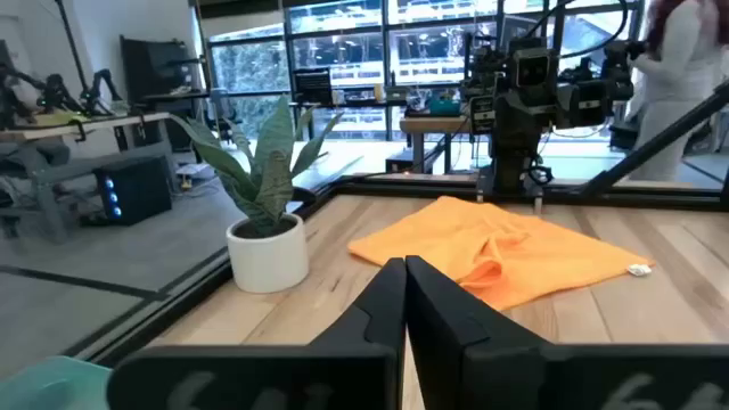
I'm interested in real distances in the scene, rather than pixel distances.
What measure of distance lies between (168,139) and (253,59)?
4.667 feet

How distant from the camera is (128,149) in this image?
11.623 ft

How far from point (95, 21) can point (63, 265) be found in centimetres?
264.2

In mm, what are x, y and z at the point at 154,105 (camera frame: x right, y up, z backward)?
(-2256, 1094, -3864)

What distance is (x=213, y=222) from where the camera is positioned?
3058 mm

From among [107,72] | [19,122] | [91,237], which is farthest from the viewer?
[107,72]

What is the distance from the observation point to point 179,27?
434.6cm

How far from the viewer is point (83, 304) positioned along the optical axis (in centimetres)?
198.1

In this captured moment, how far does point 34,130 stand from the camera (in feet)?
7.003

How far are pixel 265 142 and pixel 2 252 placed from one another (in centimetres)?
342.4

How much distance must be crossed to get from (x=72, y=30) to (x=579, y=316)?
472.0cm

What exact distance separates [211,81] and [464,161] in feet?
10.906

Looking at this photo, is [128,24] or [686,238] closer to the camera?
[686,238]

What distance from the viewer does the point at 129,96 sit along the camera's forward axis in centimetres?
392.9

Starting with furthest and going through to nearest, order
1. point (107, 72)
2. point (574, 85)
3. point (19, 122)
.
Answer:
point (107, 72)
point (19, 122)
point (574, 85)

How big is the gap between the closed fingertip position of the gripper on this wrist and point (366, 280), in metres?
0.379

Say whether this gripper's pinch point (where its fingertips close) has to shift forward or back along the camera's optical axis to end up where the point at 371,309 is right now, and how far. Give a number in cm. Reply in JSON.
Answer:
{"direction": "back", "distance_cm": 3.8}

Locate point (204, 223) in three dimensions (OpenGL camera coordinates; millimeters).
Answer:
(-1352, -123, -3041)

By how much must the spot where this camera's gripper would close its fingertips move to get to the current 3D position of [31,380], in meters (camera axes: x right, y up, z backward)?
(-0.248, -0.102, -0.149)

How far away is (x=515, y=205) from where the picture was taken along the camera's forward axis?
0.704 m

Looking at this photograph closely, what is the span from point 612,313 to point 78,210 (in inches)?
158.09

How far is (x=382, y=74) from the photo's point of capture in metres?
4.047

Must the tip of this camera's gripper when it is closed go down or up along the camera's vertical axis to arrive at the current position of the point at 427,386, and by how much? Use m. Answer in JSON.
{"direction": "down", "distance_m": 0.020}

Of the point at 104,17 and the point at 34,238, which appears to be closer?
the point at 34,238

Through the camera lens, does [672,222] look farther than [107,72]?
No

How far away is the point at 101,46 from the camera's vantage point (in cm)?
369.7

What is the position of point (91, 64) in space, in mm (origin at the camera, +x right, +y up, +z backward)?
(-2749, 1439, -3630)
